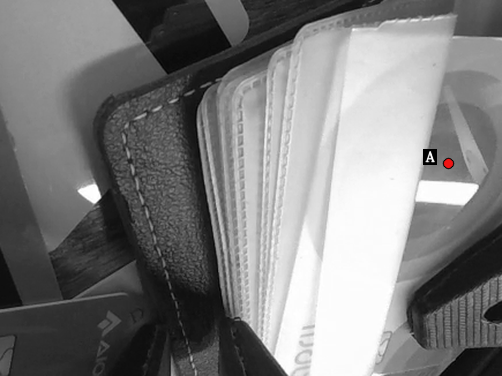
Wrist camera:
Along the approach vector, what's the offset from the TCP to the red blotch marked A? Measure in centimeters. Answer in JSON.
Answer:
{"answer_cm": 1.1}
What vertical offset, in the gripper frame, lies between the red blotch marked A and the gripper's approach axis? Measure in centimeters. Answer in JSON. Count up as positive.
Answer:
{"up_cm": 3.8}
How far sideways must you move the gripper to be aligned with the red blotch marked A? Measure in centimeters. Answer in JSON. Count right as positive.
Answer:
{"right_cm": 5.0}
